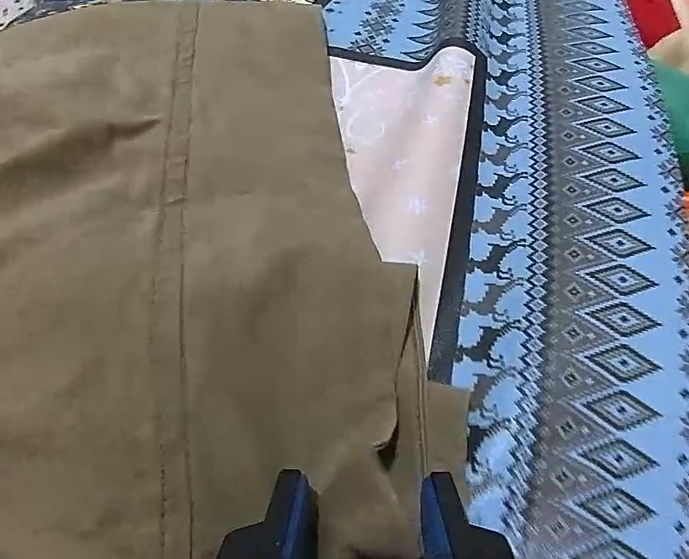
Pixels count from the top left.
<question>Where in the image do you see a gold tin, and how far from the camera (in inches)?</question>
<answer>Gold tin not found.</answer>
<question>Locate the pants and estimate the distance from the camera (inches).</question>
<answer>(40, 278), 5.9 inches</answer>
